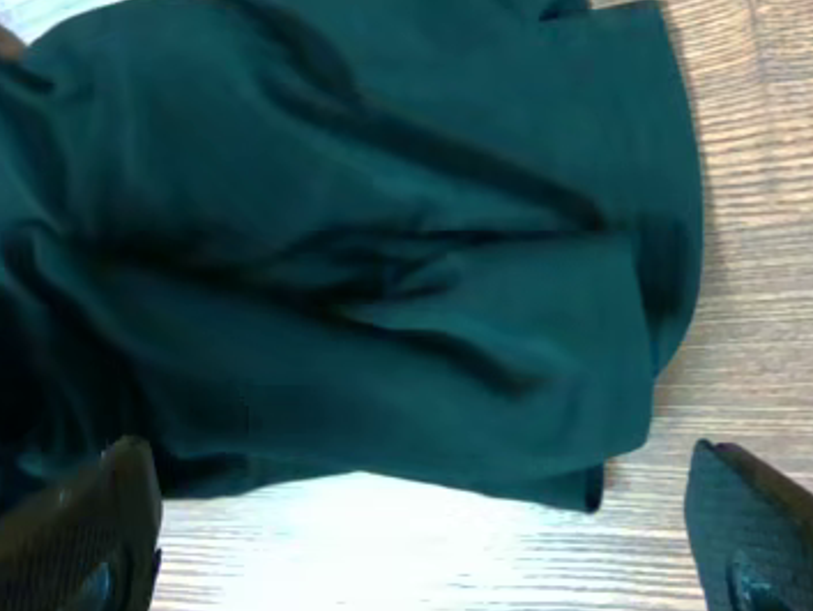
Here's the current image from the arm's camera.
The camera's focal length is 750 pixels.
Figure out the distance from the fingertips to the cloth at (279,234). Measure in millimetres. Leave out the unit. 236
